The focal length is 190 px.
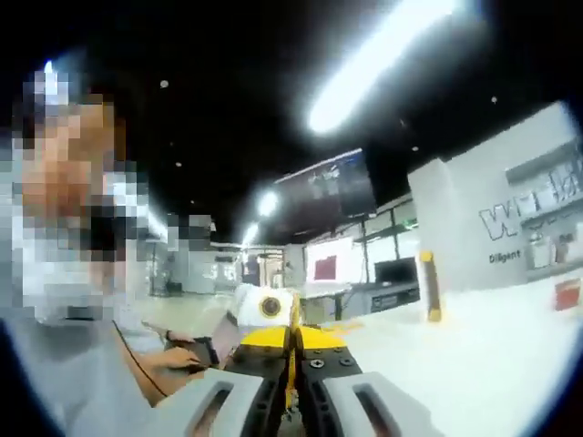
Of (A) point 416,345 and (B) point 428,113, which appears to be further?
(B) point 428,113

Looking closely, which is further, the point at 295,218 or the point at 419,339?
the point at 295,218

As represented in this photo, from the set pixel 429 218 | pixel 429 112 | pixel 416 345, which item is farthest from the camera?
pixel 429 218

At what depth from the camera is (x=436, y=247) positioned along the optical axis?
2.259m

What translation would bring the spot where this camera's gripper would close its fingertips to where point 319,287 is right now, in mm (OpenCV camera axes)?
(104, 177, 713)

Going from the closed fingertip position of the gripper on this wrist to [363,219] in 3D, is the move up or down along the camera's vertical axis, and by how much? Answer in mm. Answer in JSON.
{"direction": "up", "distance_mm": 124}

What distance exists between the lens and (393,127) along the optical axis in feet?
6.568

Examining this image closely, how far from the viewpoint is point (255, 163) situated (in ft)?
9.137

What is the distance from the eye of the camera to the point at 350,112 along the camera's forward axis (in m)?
1.874

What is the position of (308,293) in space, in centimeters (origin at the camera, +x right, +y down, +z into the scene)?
(5.7, 22.5, 72.2)

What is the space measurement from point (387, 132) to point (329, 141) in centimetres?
83.8

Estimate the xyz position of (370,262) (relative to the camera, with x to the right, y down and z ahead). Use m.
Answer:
(1.882, 0.667, 4.448)

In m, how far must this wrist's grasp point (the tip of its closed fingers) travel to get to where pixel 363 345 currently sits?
0.398

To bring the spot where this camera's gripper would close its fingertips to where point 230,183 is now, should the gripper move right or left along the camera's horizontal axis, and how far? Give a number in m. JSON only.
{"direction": "left", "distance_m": 1.151}

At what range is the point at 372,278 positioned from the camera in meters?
4.302

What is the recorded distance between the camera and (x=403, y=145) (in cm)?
229.2

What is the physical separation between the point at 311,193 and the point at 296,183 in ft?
0.431

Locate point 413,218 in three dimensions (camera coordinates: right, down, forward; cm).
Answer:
(240.5, -33.6, 334.0)

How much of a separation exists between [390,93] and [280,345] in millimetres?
2434

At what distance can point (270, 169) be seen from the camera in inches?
116.03

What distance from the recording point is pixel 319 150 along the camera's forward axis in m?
2.547

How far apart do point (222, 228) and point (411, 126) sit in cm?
485.3

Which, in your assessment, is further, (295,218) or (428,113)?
(428,113)

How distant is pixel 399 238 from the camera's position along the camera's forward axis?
144.49 inches

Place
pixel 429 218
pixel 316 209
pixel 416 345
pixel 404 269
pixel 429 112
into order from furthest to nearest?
pixel 404 269 > pixel 429 218 > pixel 429 112 > pixel 316 209 > pixel 416 345

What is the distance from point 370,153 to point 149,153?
3.356 m

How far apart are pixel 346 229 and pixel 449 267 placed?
3.552 metres
